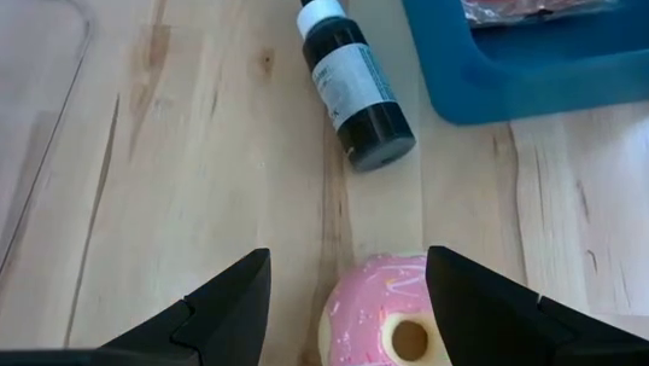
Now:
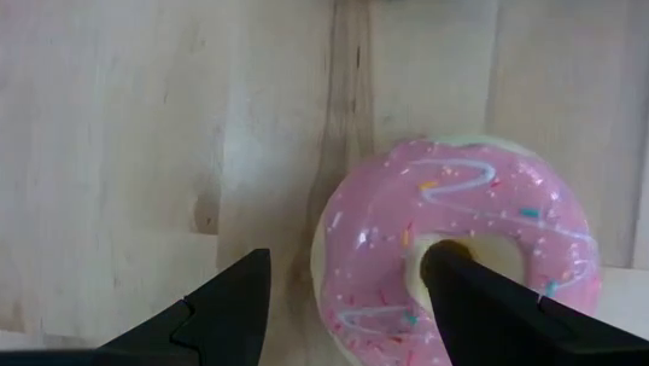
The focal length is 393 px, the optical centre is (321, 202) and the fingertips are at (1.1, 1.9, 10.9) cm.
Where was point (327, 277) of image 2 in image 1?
[332, 346]
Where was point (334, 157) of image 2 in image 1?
[328, 270]
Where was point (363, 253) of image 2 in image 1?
[355, 327]
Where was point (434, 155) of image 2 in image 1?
[393, 263]
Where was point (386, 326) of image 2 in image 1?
out of view
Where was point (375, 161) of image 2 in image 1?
[357, 269]
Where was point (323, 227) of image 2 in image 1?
[327, 314]
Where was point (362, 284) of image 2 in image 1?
[356, 349]
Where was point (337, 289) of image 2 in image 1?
[339, 353]
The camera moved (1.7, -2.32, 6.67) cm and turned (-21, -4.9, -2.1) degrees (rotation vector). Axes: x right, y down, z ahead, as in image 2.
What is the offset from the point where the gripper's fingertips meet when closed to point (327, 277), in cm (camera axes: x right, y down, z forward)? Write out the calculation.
In image 1: (332, 346)
Lens distortion: small
Without the rotation = (332, 346) rotated by (21, 4.9, 2.1) degrees = (362, 197)
Parallax in y = 197 - 277 = -80 px
Pixels from centre = 197 - 202 = -5 px
Depth = (focal length * move down - pixels from centre * move ahead) / parallax = (393 * (-2.32) - (-5) * 6.67) / (-80) = (-911.76 - (-33.35)) / (-80) = -878.41 / (-80) = 11.0 cm
Right of the camera = (x - centre x) * depth / focal length = (327 - 321) * 11.0 / 393 = 0.2 cm
Down from the camera = (y - centre y) * depth / focal length = (277 - 202) * 11.0 / 393 = 2.1 cm
From the fingertips = (right, down, depth) - fingertips = (0.2, 2.1, 11.0) - (1.1, 1.9, 10.9) = (-0.9, 0.2, 0.1) cm
Between the fingers? yes
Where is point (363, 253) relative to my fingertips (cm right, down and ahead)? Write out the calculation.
In image 1: (355, 327)
Lens distortion: small
Without the rotation = (355, 327) rotated by (21, 4.9, 2.1) degrees = (385, 181)
Parallax in y = 181 - 253 = -72 px
Pixels from centre = 181 - 202 = -21 px
Depth = (focal length * move down - pixels from centre * move ahead) / parallax = (393 * (-2.32) - (-21) * 6.67) / (-72) = (-911.76 - (-140.07)) / (-72) = -771.69 / (-72) = 10.7 cm
Right of the camera = (x - centre x) * depth / focal length = (363 - 321) * 10.7 / 393 = 1.1 cm
Down from the camera = (y - centre y) * depth / focal length = (253 - 202) * 10.7 / 393 = 1.4 cm
From the fingertips = (right, down, depth) - fingertips = (1.1, 1.4, 10.7) - (1.1, 1.9, 10.9) = (0.0, -0.5, -0.2) cm
Between the fingers? yes
